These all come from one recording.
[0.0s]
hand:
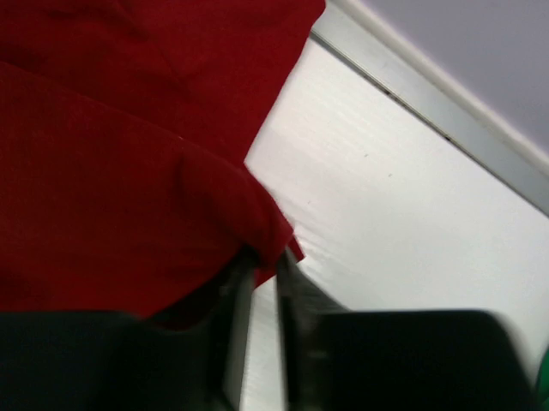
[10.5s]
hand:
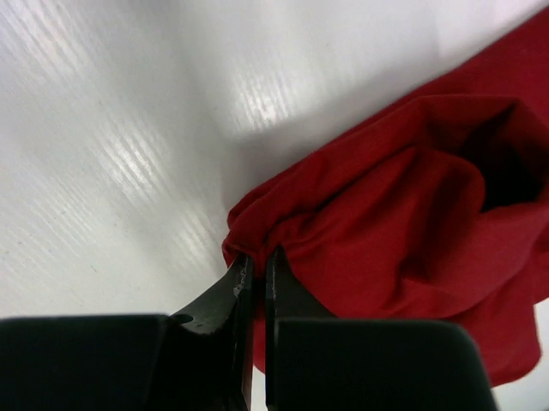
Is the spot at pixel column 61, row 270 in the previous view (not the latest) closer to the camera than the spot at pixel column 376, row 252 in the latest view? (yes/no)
Yes.
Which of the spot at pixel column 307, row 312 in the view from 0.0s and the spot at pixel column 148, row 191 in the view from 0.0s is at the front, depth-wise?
The spot at pixel column 307, row 312 in the view from 0.0s.
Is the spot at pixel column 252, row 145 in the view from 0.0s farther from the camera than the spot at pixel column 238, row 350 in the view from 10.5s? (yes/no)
Yes.
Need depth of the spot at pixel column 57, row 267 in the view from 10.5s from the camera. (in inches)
Roughly 6.6 inches.
